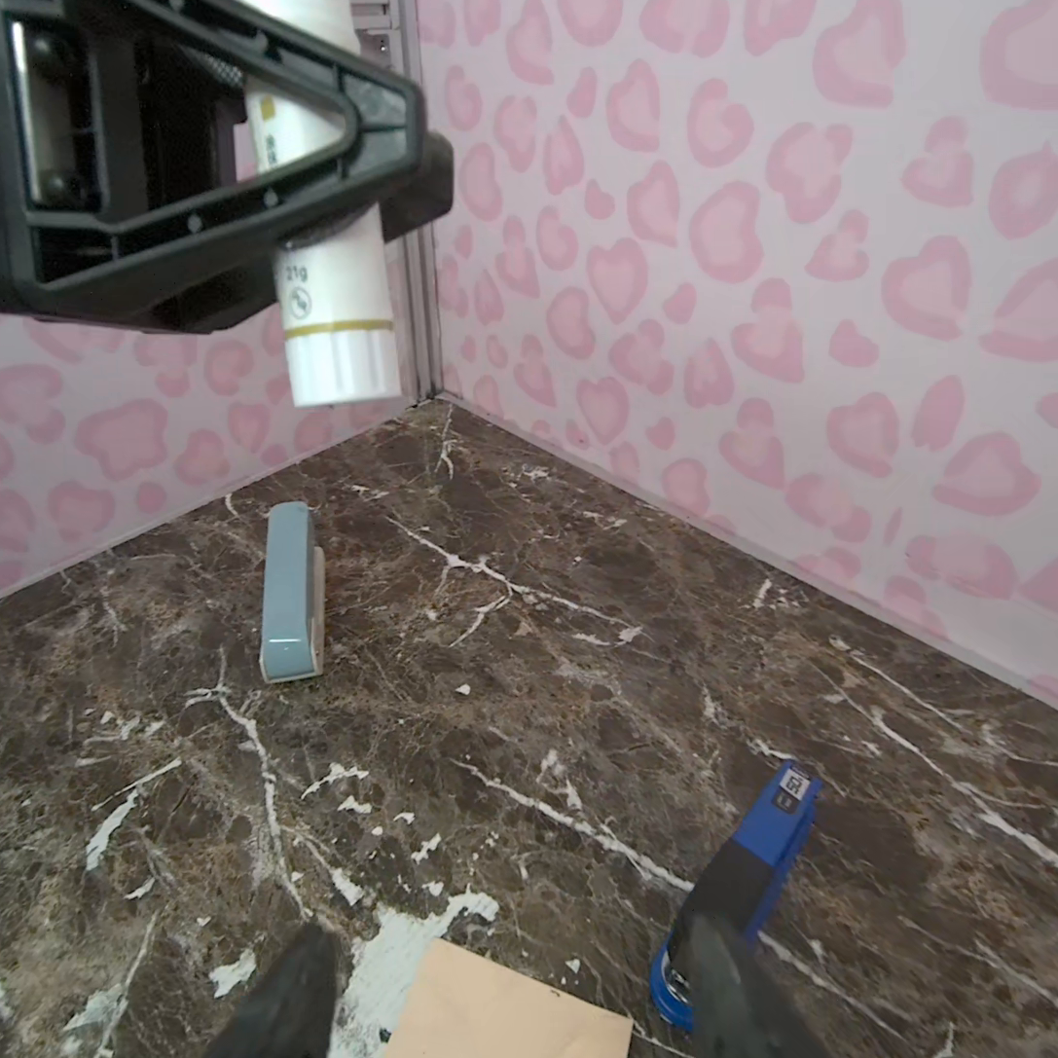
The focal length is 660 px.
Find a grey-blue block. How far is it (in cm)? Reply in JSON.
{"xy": [292, 593], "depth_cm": 49.8}
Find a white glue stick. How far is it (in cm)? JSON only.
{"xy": [336, 330], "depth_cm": 14.0}
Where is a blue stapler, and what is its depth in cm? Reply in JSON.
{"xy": [752, 894], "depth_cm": 32.3}
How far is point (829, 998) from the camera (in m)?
0.336
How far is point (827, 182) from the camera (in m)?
0.480
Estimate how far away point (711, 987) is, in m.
0.081
